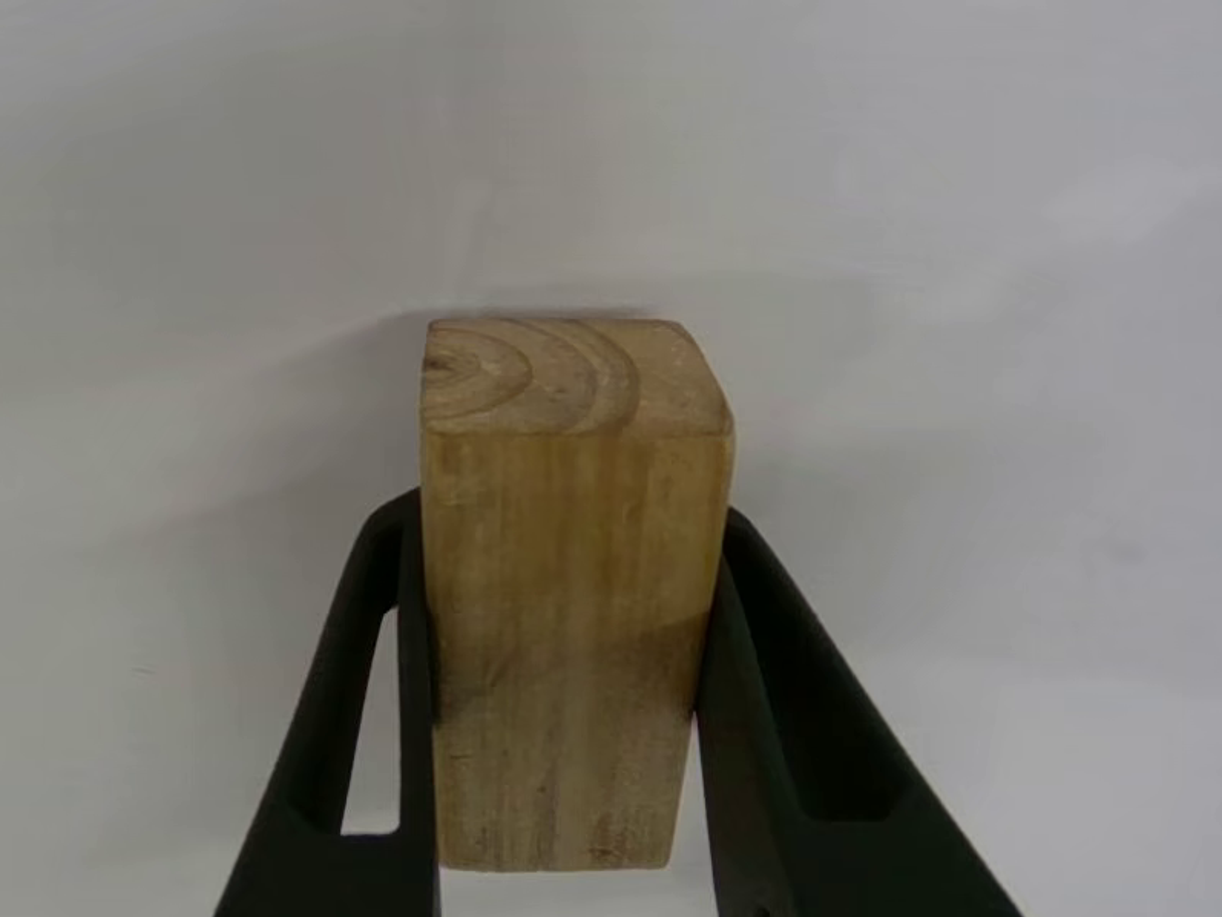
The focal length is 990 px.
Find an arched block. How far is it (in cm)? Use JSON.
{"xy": [566, 614], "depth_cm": 10.6}
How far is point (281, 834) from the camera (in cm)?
7.8
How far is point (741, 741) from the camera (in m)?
0.091
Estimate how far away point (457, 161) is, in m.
0.115
